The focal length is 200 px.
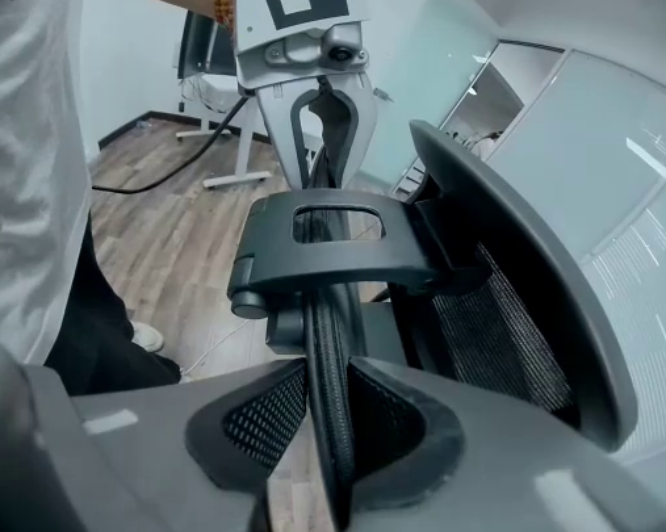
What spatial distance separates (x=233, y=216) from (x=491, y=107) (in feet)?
11.600

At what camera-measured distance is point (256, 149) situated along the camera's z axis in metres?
2.227

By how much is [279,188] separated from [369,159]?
1524mm

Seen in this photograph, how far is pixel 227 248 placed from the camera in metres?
1.297

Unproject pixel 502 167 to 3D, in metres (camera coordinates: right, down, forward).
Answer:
(1.468, -0.856, 1.302)

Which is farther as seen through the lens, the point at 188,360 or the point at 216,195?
the point at 216,195

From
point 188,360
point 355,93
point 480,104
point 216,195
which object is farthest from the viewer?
point 480,104

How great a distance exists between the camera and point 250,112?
4.068 ft

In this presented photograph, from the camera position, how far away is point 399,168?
2.781 meters

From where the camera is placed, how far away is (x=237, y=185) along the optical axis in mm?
1693

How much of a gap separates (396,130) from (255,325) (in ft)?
9.187

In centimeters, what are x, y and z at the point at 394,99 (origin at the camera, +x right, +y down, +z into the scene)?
(75.9, -206.4, 196.6)

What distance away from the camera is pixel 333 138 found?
0.179 meters

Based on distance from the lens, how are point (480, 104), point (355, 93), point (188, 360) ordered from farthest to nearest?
point (480, 104) → point (188, 360) → point (355, 93)

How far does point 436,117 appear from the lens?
6.904ft

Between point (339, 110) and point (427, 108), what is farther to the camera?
point (427, 108)

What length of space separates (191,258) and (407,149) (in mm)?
2923

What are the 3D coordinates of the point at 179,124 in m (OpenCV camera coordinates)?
(-2.056, -1.897, 1.917)

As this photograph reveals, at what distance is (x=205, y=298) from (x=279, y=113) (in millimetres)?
1197

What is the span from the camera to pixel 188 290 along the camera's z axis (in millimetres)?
1017

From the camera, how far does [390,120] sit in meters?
2.186

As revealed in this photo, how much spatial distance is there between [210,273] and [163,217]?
630mm

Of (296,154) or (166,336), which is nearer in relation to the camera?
(296,154)
